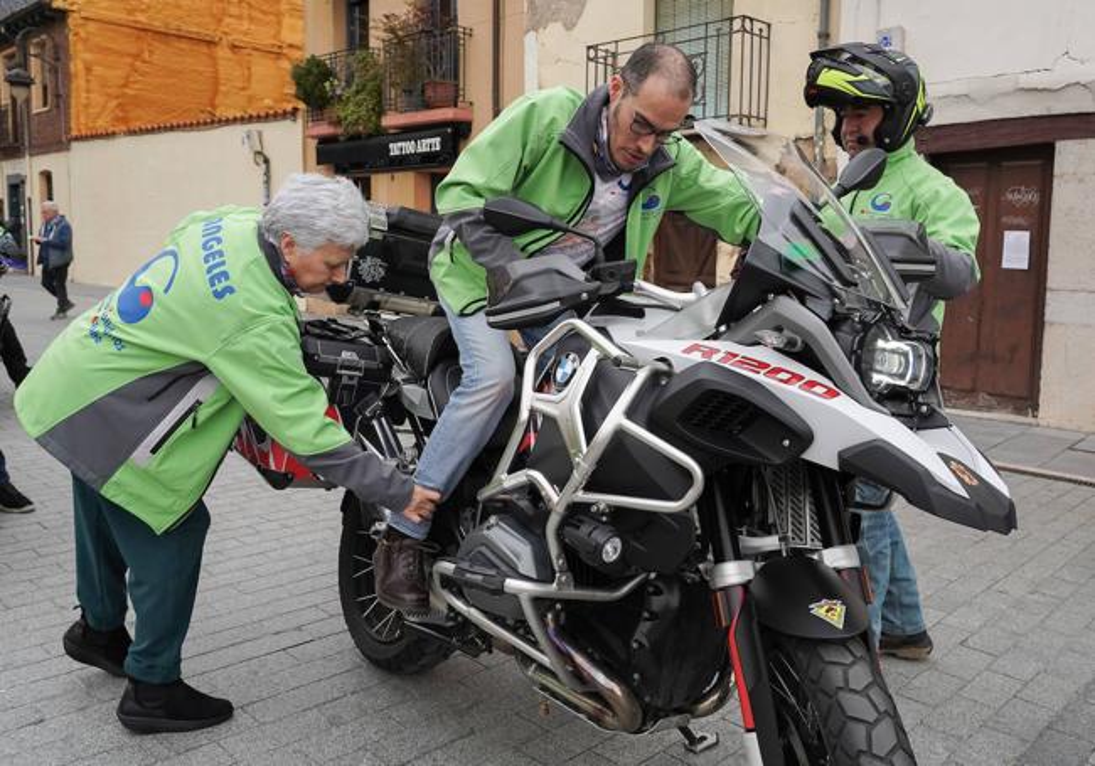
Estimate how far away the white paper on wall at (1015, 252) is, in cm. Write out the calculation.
Edges: (1015, 230), (1015, 270)
Actual size ≈ 33.4 cm
Apparent size = 270 - 230 = 40 px
Focal length ≈ 1030 px
Depth = focal length × actual size / apparent size = 1030 × 33.4 / 40 = 860.0 cm
